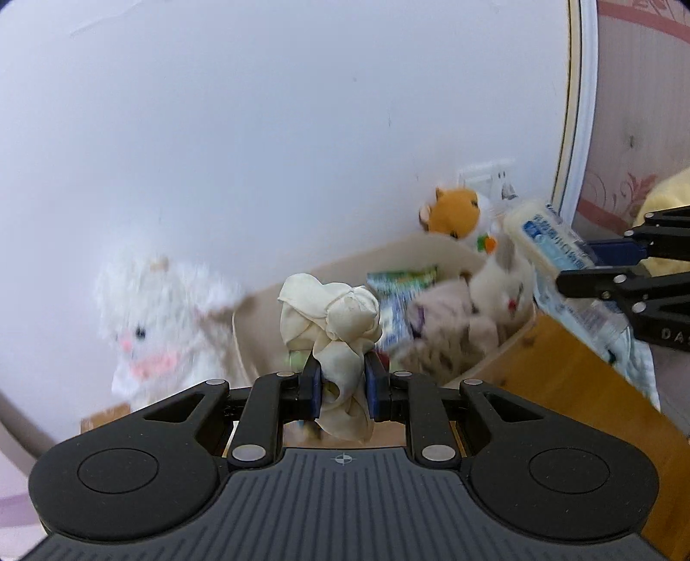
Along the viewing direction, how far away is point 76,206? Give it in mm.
230 mm
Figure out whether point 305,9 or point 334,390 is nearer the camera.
point 334,390
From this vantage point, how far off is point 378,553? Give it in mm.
36 mm
